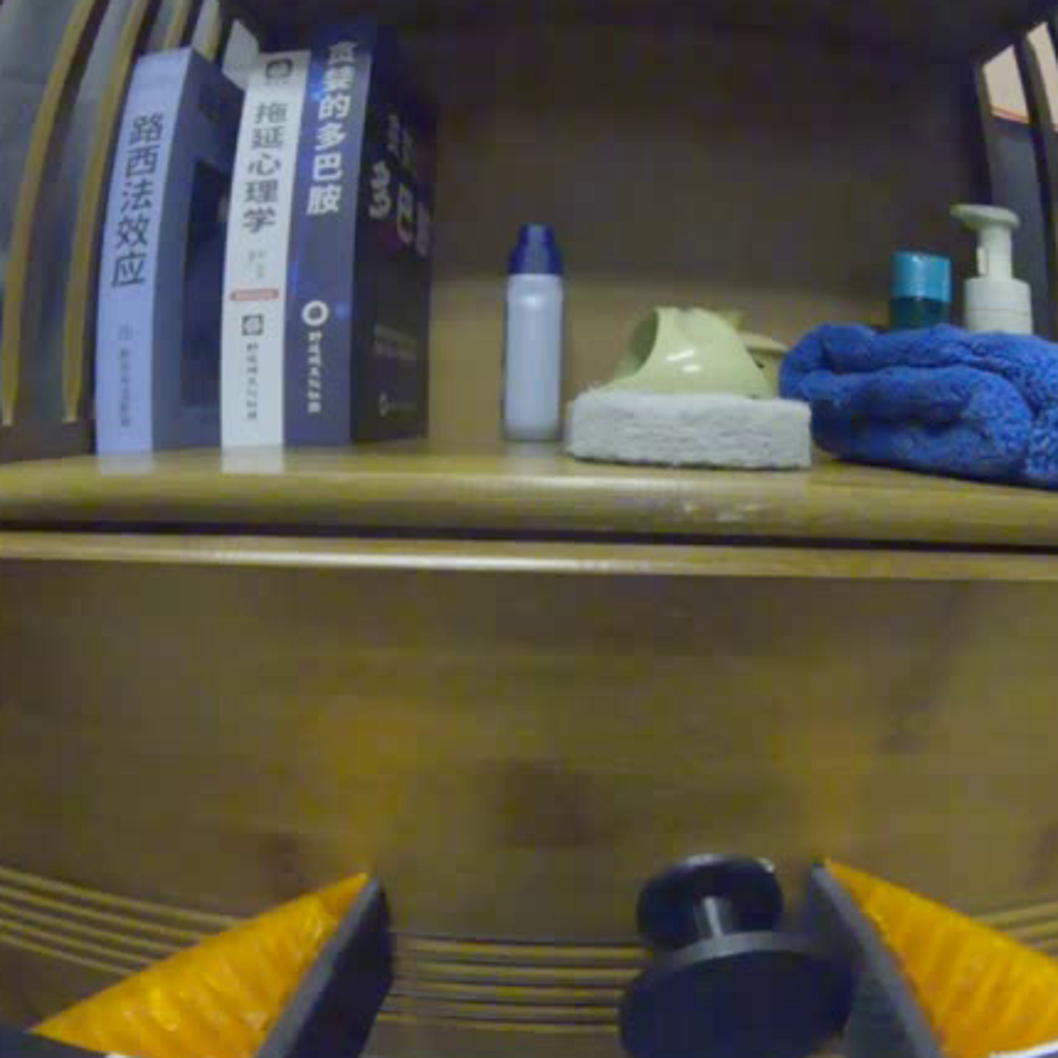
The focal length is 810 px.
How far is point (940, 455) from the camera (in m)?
0.240
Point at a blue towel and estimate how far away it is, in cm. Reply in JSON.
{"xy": [940, 400], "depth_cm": 23.4}
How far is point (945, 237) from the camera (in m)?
0.495
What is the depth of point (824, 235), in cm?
49.6
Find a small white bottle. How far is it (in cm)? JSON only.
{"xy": [536, 270], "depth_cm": 40.8}
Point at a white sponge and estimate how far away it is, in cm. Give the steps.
Pixel: (625, 425)
Opposite edges: (567, 422), (809, 436)
Size in the image = sqrt((809 - 567)**2 + (436 - 422)**2) = 242 px
Actual size ~ 7.1 cm
Distance = focal length * actual size / size in the image = 810 * 7.1 / 242 = 23.8 cm
